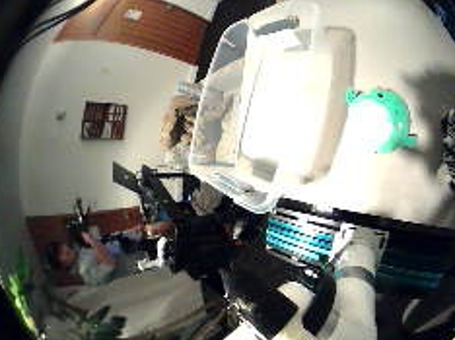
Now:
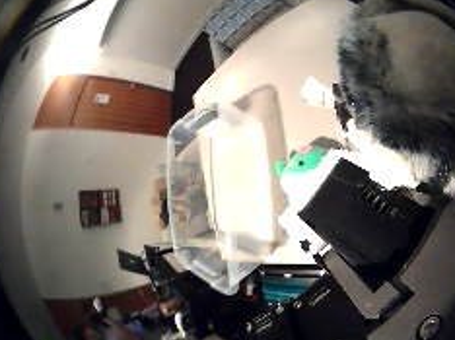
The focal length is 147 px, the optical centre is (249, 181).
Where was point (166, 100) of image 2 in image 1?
[200, 28]
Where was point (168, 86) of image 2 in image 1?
[206, 15]
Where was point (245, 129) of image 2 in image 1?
[323, 48]
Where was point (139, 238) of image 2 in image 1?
[138, 157]
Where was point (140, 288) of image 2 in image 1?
[127, 209]
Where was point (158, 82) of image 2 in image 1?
[197, 10]
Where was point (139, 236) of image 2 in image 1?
[138, 155]
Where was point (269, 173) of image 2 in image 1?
[326, 104]
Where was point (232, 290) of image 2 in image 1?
[264, 207]
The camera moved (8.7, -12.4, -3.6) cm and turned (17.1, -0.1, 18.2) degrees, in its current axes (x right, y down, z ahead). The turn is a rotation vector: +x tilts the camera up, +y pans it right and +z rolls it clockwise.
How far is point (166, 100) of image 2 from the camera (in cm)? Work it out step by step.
Match in image 1: (200, 28)
Lens distortion: too large to triangulate
Depth by eye: about 286.0 cm
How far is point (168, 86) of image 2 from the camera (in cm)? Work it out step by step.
Match in image 1: (206, 15)
Lens distortion: too large to triangulate
Depth by eye: about 297.2 cm
